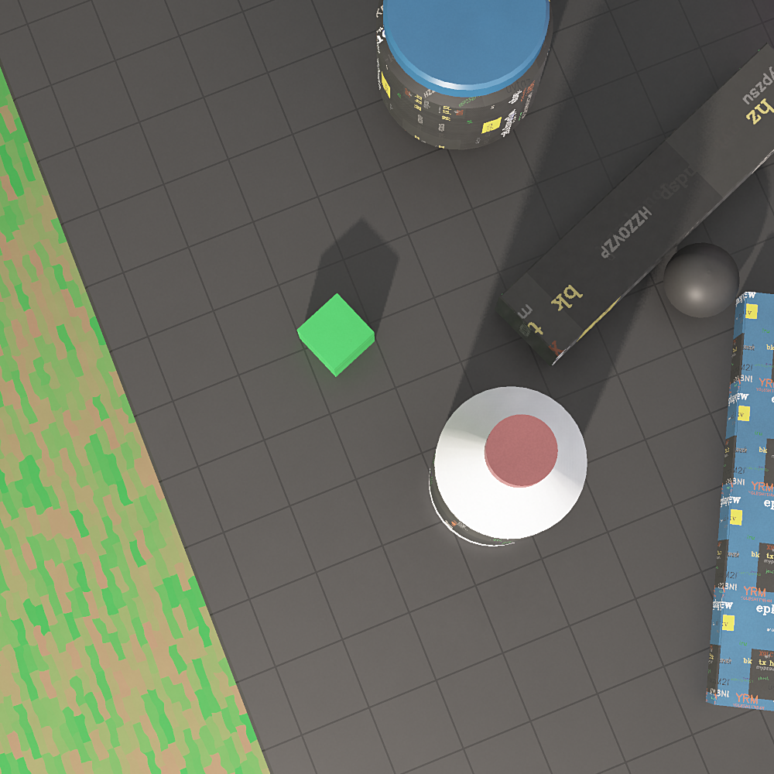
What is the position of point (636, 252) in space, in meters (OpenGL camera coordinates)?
(0.130, 0.070, -0.812)

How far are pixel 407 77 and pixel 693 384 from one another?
227 mm

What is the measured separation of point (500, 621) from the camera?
2.707 feet

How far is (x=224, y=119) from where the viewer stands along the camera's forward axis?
0.861 meters

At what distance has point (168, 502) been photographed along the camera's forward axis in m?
0.835

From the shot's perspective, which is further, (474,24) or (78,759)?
(78,759)

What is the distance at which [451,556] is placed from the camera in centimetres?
83.0

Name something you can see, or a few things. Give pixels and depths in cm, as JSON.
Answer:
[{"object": "ball", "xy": [701, 279], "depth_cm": 80.9}, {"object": "bottle", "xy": [507, 466], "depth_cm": 64.8}]

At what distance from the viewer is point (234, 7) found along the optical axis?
870 millimetres

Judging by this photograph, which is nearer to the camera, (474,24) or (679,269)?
(474,24)

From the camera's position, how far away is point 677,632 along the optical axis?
82.4 centimetres

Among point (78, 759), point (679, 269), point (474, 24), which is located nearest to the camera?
point (474, 24)

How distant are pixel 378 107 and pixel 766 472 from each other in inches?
11.37

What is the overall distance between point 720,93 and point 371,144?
189mm

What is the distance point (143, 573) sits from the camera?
67.01 inches

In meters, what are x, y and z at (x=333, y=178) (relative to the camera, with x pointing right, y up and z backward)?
(-0.030, 0.115, -0.857)

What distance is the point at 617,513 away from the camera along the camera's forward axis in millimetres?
832

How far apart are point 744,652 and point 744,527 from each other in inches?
2.53
